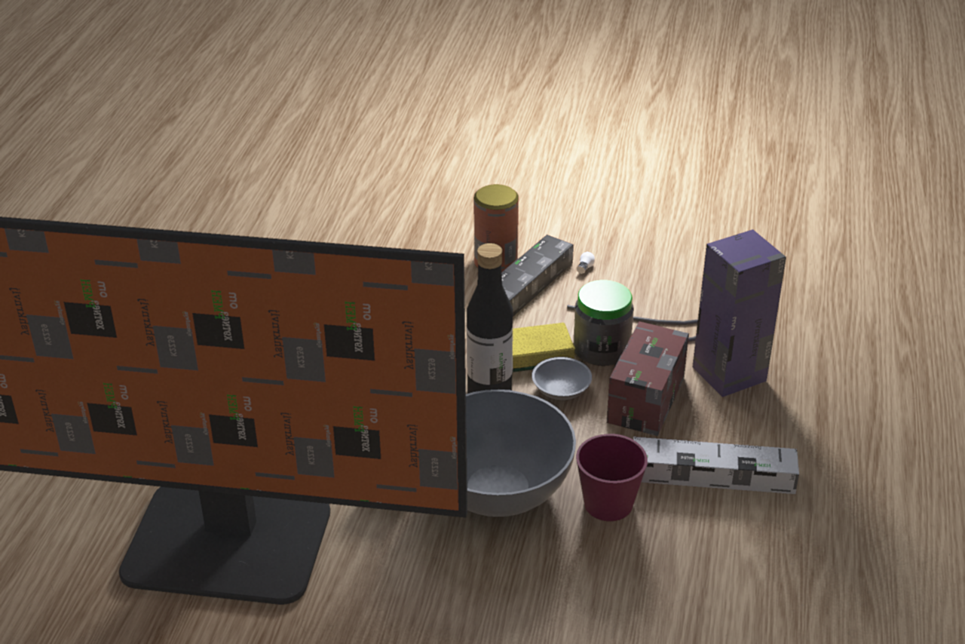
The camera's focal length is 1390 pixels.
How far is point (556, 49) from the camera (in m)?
2.665
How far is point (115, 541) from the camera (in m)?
1.650
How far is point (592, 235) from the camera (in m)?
2.161
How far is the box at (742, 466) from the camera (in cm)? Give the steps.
Physical size ≈ 18.3 cm
Edges: (647, 460), (798, 471)
Size in the image = √((798 − 647)² + (471 − 460)²) = 151 px
Distance = focal length × physical size / size in the image = 1390 × 18.3 / 151 = 168.5 cm
